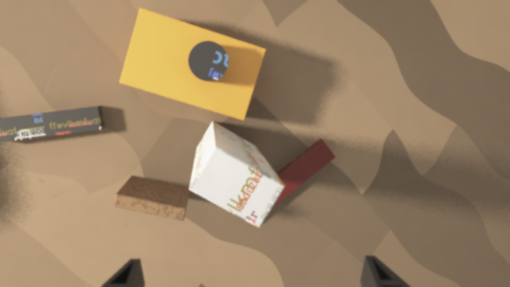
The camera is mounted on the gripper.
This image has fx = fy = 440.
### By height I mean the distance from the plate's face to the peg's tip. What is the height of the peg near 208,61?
0.7 inches.

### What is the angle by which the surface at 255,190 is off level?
0°.

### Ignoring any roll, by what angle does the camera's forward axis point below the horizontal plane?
80°.

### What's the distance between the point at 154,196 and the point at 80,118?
3.4 inches.

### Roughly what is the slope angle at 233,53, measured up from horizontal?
0°.

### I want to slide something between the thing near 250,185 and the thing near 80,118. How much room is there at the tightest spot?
2.9 inches.

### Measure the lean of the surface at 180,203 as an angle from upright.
1°.

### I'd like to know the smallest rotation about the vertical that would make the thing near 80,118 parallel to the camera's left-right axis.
7°.

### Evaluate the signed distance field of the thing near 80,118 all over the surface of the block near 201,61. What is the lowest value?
1.1 inches.

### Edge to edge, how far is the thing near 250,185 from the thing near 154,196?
1.3 inches.

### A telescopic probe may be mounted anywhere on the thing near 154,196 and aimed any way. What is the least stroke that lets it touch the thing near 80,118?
1.7 inches.

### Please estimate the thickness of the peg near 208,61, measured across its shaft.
1.1 inches.

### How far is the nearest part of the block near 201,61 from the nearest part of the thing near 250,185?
0.4 inches.

